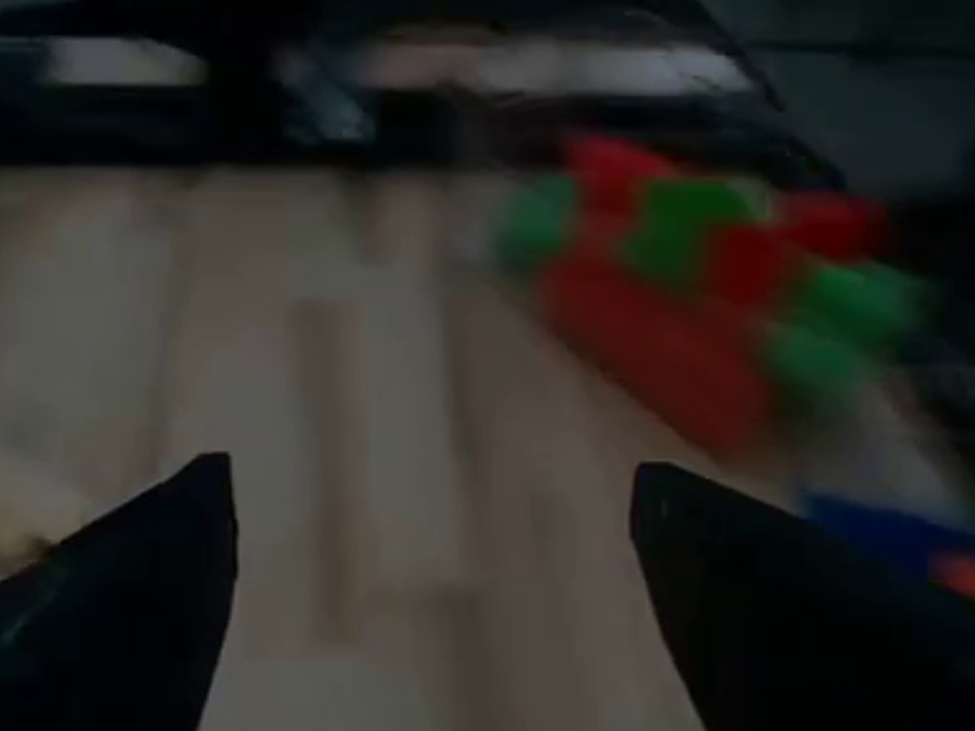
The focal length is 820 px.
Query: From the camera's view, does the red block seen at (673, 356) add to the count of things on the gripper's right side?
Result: yes
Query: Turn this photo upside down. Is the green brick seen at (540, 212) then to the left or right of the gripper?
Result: left
